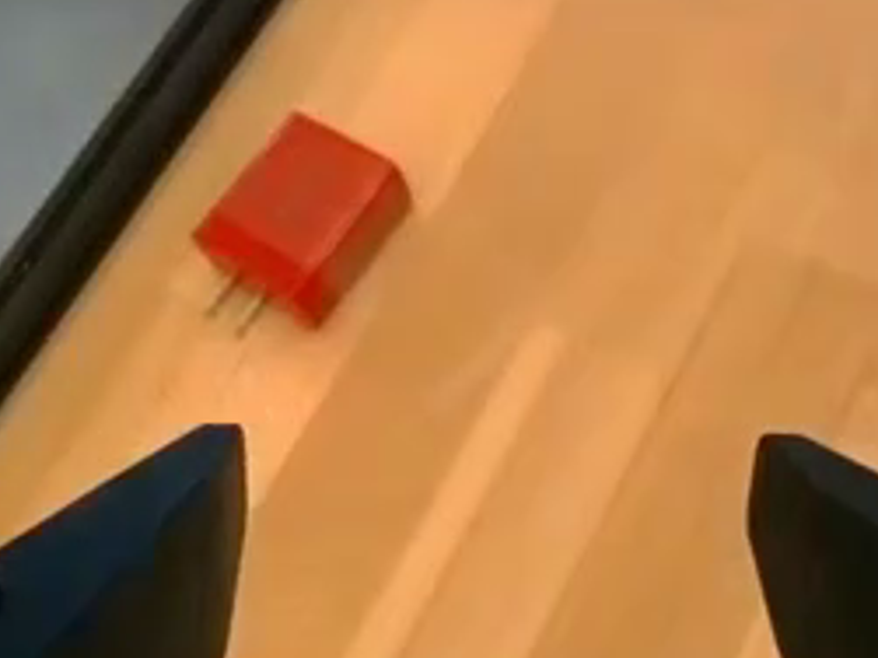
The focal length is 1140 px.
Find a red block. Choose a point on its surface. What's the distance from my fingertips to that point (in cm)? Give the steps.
Where the fingertips would meet: at (493, 479), depth ≈ 11.0 cm
Red block: at (302, 218), depth ≈ 35.7 cm
Ahead = object depth − fingertip depth = 35.7 − 11.0 = 24.7 cm
Right of the fingertips ≈ -3.7 cm
Down from the fingertips ≈ -3.9 cm
Straight-line distance = √(ahead² + right² + down²) = √(24.7² + (-3.7)² + (-3.9)²) = 25.3 cm
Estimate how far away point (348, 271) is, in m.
0.364
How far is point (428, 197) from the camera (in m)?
0.380
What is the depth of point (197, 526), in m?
0.089
